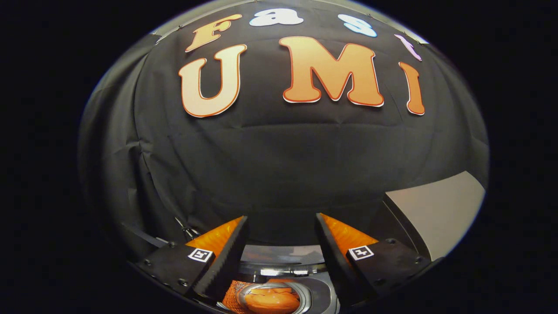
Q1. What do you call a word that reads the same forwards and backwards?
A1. A word that reads the same both ways is called a palindrome.

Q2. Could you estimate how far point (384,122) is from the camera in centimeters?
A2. 38.9

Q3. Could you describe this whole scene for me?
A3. A fisheye view shows a dark cloth backdrop with decorative letters spelling "Fast UMI". Two gripper fingers with orange parts and small black-and-white markers stick up from below. Between them, at the bottom, is a rounded orange-brown item with a clear or silvery rim around it, and a pale grey surface shows at the right.

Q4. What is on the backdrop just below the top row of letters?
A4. The big letters UMI

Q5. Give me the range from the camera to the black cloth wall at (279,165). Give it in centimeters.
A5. 46.3

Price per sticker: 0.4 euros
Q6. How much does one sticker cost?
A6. One sticker costs 0.4 euros.

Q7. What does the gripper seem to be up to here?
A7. It seems to be reaching, with its jaws open, toward a rounded orange-brown item at the bottom of the view.

